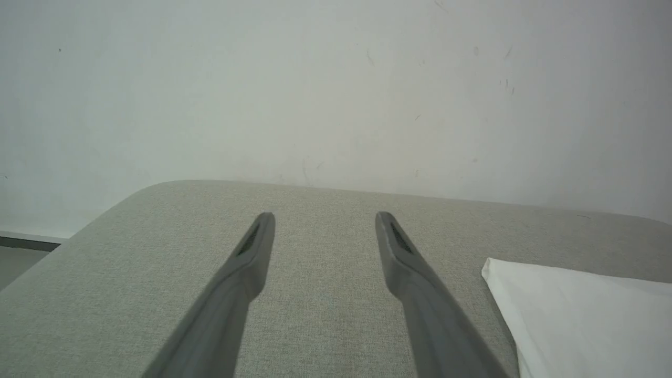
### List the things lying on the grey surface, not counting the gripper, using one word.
Cloth

### What distance is there between the point seen at x=577, y=315 and the point at x=557, y=111?
Just about 48.4 centimetres.

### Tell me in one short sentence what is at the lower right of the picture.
It is a piece of white cloth.

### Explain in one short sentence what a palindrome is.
A palindrome is a word or phrase that reads the same forwards and backwards.

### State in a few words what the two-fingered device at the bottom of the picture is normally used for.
Gripping and picking up objects

